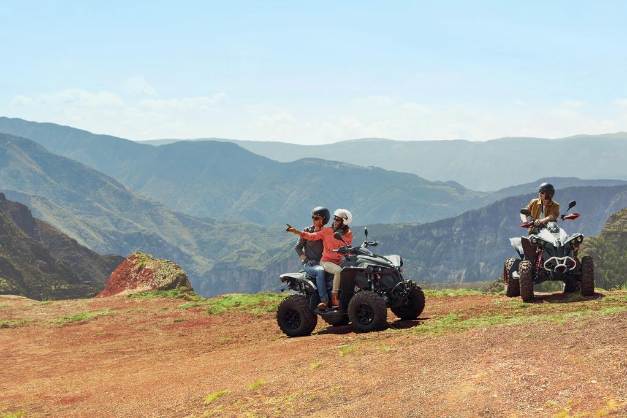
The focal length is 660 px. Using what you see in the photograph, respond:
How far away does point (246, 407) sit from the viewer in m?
9.65

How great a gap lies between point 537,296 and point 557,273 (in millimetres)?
1079

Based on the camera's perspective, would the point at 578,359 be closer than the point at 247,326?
Yes

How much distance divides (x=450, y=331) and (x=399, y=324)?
2.32m

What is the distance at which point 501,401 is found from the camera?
8.06 metres

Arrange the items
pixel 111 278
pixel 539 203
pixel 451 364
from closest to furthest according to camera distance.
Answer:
1. pixel 451 364
2. pixel 539 203
3. pixel 111 278

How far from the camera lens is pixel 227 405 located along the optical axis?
9922 mm

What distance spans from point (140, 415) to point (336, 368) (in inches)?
124

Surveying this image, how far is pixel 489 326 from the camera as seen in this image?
12.0 metres

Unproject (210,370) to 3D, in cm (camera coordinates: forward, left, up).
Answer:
(1259, 195, -306)

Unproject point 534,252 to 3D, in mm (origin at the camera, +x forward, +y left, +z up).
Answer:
(16219, -5400, -1069)

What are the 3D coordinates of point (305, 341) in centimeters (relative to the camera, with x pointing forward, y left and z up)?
(1381, 17, -276)

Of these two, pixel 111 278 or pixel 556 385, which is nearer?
pixel 556 385

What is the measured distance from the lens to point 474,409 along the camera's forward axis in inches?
314

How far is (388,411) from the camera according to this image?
841 centimetres

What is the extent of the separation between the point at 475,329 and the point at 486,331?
23.6 inches

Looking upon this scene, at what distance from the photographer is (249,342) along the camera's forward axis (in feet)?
52.0

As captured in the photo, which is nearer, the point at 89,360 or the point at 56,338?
the point at 89,360

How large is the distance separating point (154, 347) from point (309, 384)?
8245 millimetres

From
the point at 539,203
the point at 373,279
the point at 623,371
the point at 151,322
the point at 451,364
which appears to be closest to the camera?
the point at 623,371

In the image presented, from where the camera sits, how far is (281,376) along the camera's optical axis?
35.7 feet

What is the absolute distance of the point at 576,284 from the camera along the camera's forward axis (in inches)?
647

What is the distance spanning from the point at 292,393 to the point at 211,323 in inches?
440
